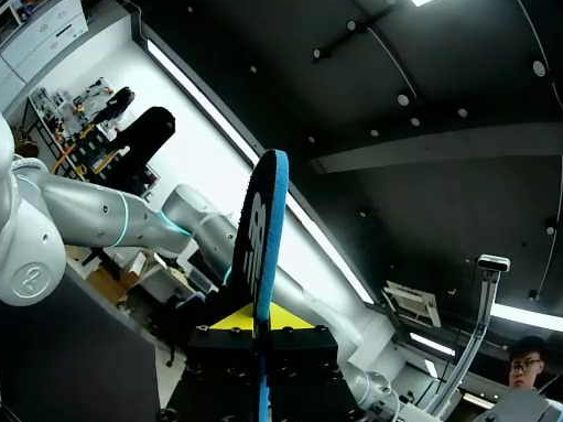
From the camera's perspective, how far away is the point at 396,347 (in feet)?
16.978

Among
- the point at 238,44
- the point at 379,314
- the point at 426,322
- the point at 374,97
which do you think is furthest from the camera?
the point at 379,314

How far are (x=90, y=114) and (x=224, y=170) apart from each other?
2.222 meters

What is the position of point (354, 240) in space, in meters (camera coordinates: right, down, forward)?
(1.257, 0.506, 3.861)

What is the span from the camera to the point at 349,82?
6.966ft

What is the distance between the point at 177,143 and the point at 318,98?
1.969 m

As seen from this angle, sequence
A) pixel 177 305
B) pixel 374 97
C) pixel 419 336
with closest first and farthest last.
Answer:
pixel 374 97 → pixel 177 305 → pixel 419 336

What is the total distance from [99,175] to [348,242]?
12.440 feet

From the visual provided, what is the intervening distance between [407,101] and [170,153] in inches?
113.88

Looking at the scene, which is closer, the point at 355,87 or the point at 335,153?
the point at 355,87

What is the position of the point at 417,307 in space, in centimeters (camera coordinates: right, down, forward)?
(219.3, 151.9, 303.3)

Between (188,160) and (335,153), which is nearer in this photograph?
(335,153)

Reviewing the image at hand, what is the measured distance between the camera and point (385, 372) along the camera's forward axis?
506.4 cm

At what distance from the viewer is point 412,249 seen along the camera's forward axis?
3269mm

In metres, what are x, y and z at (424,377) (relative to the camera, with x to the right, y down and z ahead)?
(4.434, 4.905, 4.634)

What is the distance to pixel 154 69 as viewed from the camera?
105.38 inches

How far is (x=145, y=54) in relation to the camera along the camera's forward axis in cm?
257.5

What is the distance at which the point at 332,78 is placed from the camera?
224.5 centimetres

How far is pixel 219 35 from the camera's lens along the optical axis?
2636 millimetres

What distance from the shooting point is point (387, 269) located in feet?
13.677

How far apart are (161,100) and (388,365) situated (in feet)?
26.414

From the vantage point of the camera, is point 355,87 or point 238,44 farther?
point 238,44

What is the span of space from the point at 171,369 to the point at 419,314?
144.97 inches
